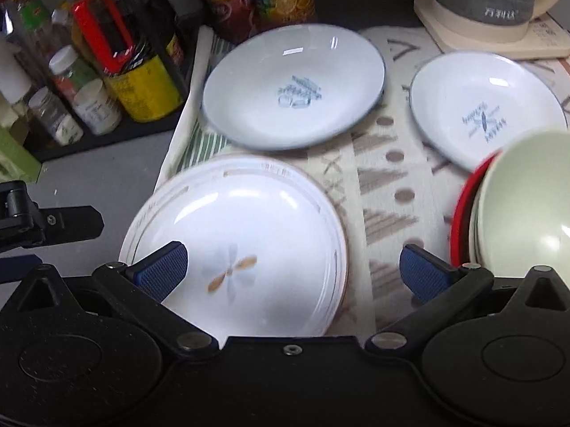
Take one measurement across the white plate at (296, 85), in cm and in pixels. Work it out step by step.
Actual size: about 19.7 cm
Edge pixels: (202, 100), (384, 73)
Size in the image = sqrt((384 - 202)^2 + (100 - 73)^2) = 184 px
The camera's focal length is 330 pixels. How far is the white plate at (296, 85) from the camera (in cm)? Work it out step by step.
Depth = focal length * actual size / size in the image = 330 * 19.7 / 184 = 35.3 cm
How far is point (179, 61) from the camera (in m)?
0.35
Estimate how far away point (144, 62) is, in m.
0.32
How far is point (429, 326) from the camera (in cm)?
6.0
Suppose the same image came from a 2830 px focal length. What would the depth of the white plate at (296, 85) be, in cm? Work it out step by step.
Depth = focal length * actual size / size in the image = 2830 * 19.7 / 184 = 303.0 cm
